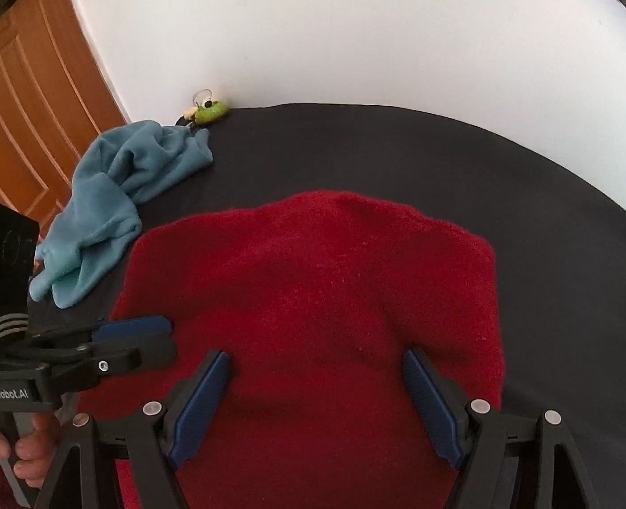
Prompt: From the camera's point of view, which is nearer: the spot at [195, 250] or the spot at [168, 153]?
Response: The spot at [195, 250]

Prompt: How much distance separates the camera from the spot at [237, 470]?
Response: 7.8 cm

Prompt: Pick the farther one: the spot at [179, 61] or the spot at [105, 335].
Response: The spot at [179, 61]

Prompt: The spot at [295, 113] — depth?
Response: 37.5 cm

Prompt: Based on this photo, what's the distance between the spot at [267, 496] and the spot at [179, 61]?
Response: 68.2 cm

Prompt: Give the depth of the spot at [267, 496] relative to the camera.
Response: 7.1 cm

